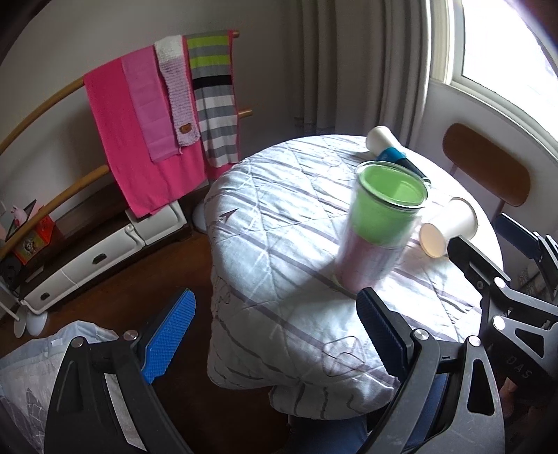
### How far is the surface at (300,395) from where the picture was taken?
~0.251 meters

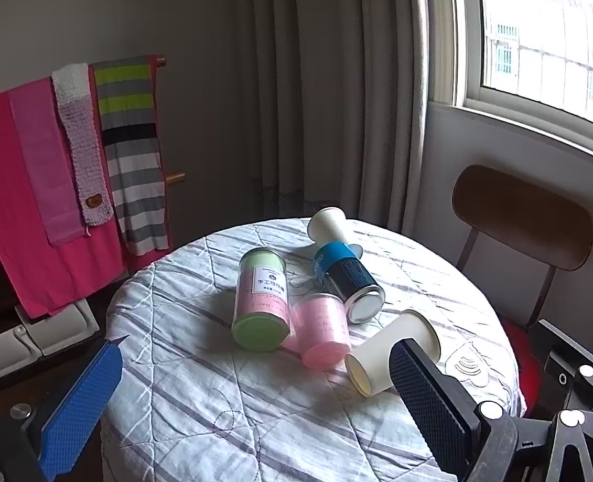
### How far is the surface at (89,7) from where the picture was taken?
~0.853 meters

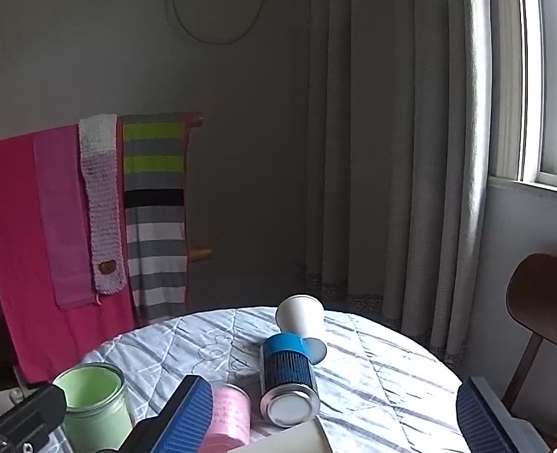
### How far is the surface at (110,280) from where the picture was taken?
~1.132 meters

